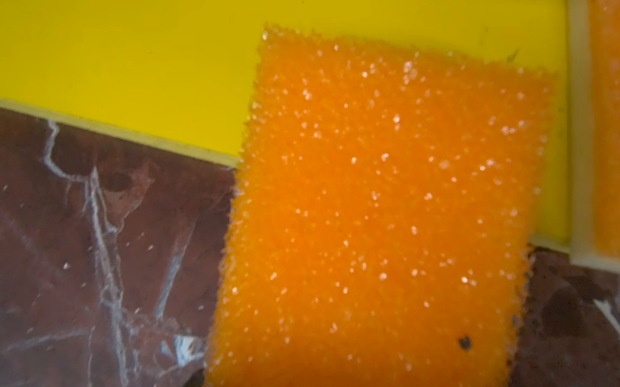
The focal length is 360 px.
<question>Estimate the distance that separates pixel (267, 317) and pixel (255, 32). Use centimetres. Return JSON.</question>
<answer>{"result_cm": 13.3}</answer>
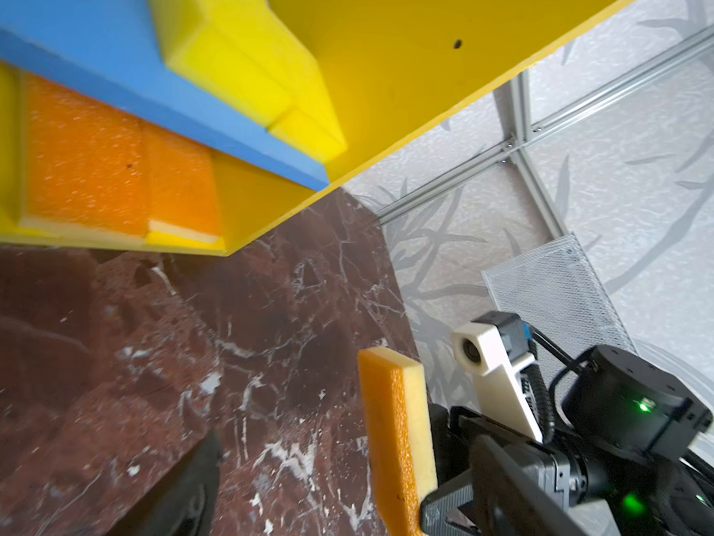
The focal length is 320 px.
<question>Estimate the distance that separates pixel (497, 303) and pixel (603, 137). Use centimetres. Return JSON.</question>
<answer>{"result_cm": 42.2}</answer>
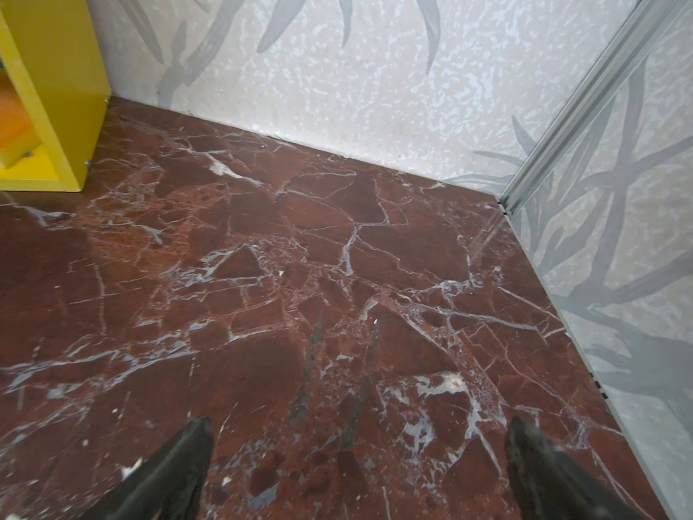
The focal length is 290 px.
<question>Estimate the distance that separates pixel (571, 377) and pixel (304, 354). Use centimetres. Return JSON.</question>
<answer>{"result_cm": 28.0}</answer>
